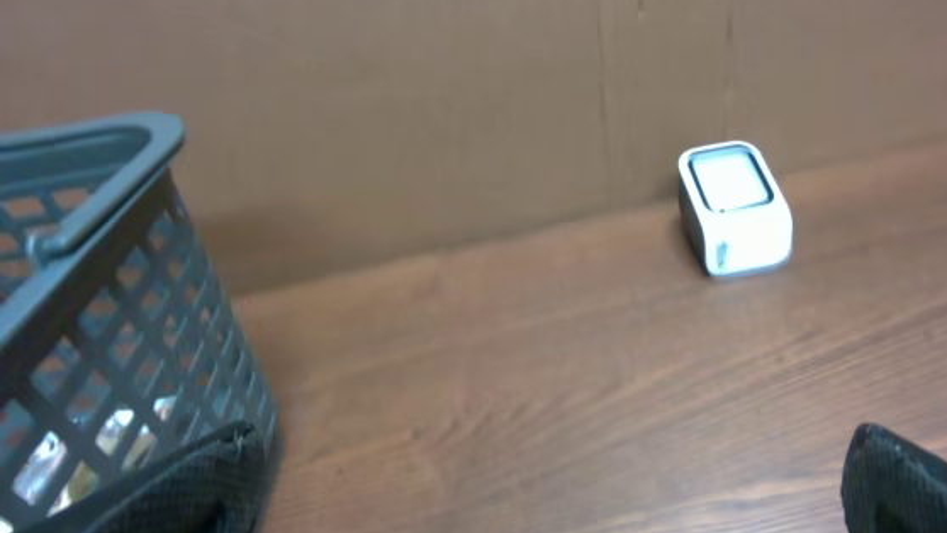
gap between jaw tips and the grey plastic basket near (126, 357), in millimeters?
313
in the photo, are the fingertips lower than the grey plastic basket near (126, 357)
yes
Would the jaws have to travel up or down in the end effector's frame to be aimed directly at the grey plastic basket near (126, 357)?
down
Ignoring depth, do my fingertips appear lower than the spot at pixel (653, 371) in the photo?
yes
